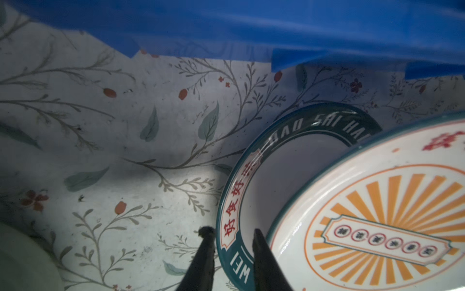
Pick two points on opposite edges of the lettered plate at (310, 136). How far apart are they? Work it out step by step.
Physical span: about 16.1 cm
Edge pixels: (219, 258), (342, 104)
Span in the image = sqrt((342 - 219)^2 + (258 - 104)^2) = 197 px
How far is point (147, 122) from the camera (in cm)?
12.5
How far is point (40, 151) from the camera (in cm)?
11.2
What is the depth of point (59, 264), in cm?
13.1
